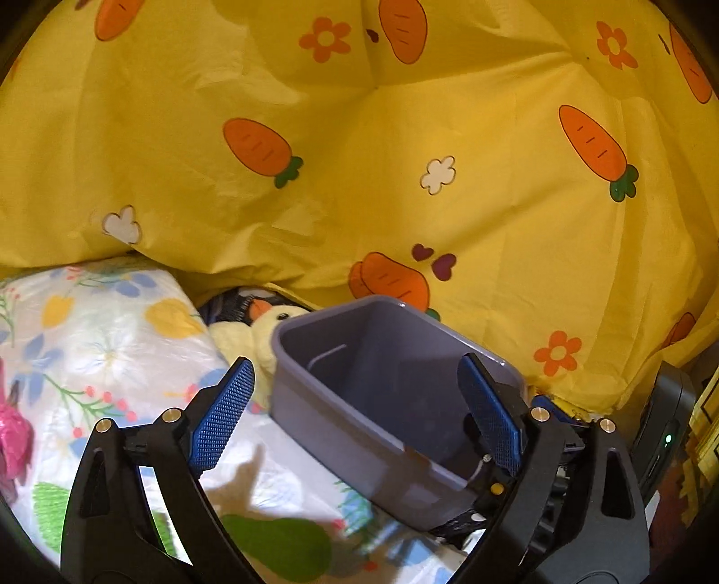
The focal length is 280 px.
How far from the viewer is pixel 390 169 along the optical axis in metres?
0.45

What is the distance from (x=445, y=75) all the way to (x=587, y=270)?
1.274 ft

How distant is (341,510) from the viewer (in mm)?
163

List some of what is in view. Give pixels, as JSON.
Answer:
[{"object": "floral sheet", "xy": [103, 342]}]

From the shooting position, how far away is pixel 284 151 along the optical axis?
0.42m

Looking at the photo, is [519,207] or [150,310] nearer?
[150,310]

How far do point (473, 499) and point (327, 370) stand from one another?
0.768 ft

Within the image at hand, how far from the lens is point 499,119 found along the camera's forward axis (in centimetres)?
32.3

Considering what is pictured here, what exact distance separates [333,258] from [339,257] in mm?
16

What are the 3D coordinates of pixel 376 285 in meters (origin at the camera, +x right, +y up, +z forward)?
(0.037, 0.002, 0.502)

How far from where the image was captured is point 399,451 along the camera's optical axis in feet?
0.48

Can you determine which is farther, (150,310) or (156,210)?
(156,210)

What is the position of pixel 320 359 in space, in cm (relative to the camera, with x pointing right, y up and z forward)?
(-4.1, -8.2, 30.1)

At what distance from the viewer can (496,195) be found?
0.36 meters

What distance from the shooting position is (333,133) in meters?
0.45

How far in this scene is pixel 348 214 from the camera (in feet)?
1.67

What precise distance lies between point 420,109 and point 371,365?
43.6 centimetres

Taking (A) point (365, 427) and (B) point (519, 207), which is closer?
(A) point (365, 427)
